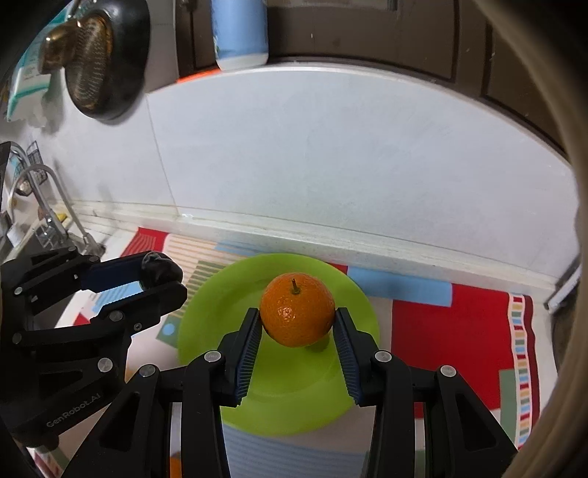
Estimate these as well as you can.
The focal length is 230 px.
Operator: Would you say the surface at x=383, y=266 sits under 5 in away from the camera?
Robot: Nope
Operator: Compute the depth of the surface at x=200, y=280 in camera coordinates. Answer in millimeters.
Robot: Roughly 292 mm.
